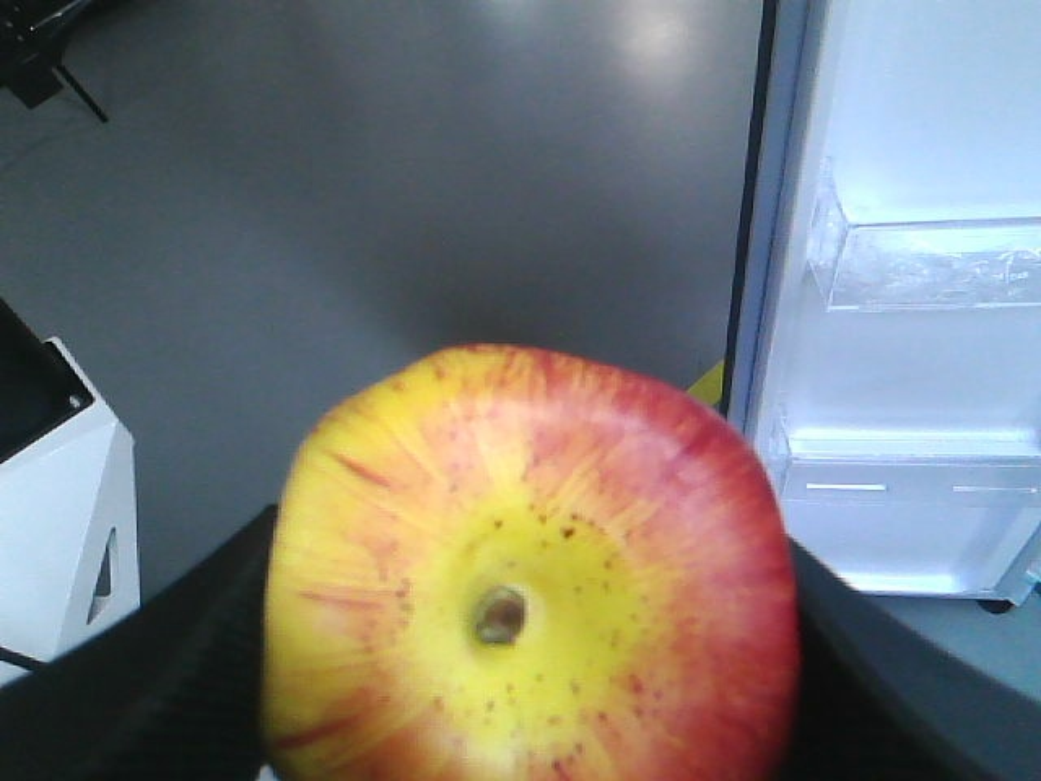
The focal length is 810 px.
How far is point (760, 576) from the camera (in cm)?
9.1
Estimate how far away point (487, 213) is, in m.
1.87
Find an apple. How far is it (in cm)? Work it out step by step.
Pixel: (529, 588)
Edge pixels: (270, 562), (789, 562)
Apparent size = 789 − 270 = 519 px
Real size ≈ 6.0 cm
Distance = focal length × real size ÷ apparent size = 810 × 6.0 ÷ 519 = 9.4 cm
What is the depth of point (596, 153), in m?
1.97
